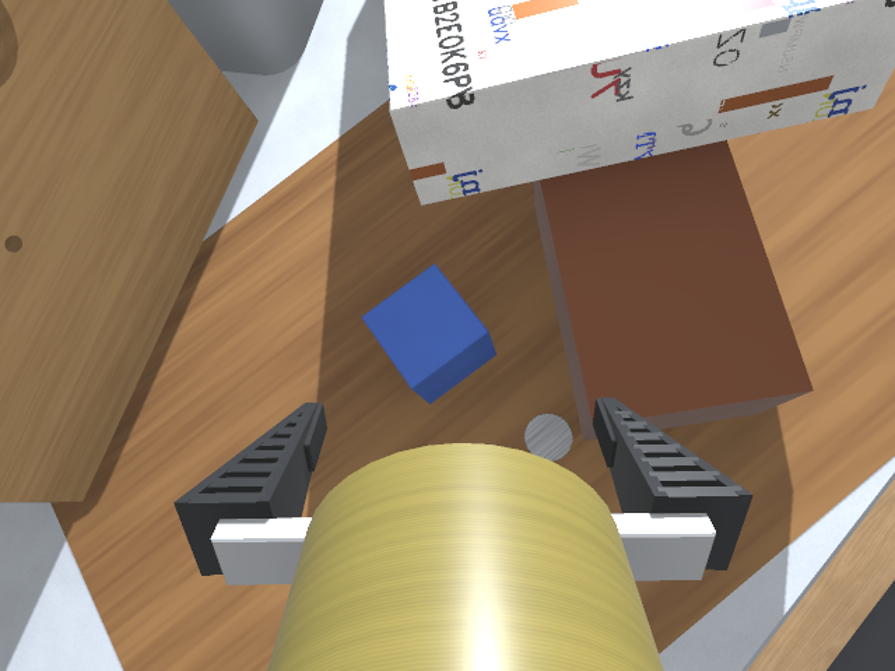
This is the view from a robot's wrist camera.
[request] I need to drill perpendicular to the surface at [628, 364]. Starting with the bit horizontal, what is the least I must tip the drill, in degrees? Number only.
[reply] 90
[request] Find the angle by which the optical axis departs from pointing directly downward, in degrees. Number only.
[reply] 19
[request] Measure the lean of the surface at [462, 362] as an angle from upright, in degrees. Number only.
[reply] 0
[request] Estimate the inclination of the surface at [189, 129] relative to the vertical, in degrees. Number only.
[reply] 0
